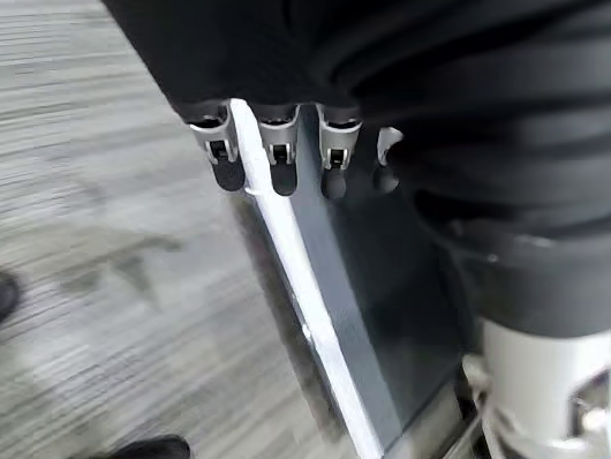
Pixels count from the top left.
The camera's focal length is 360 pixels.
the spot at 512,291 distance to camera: 5 cm
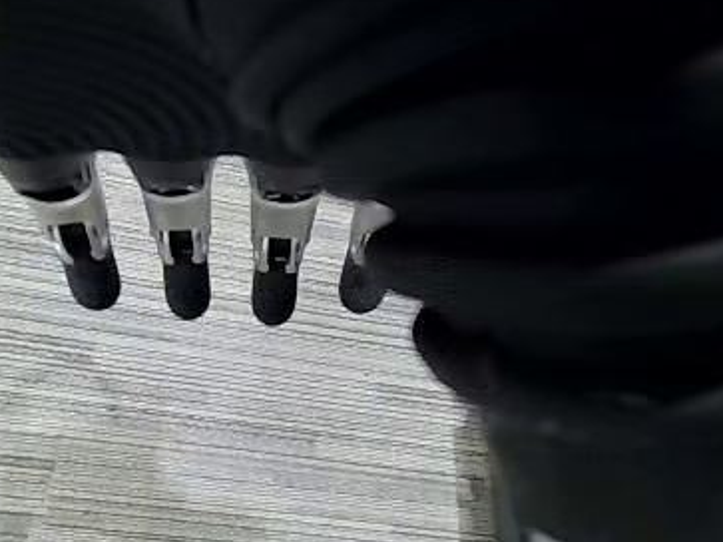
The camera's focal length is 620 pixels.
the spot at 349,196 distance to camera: 7 cm
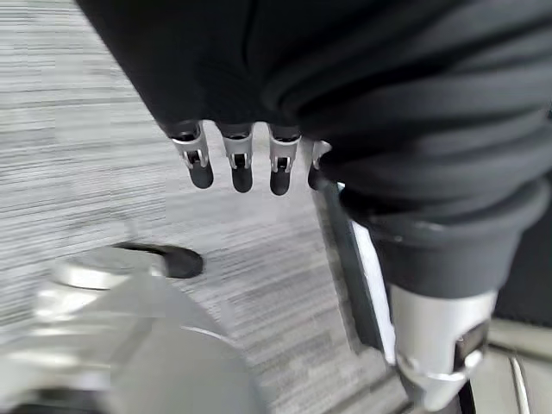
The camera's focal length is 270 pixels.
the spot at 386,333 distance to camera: 65 cm
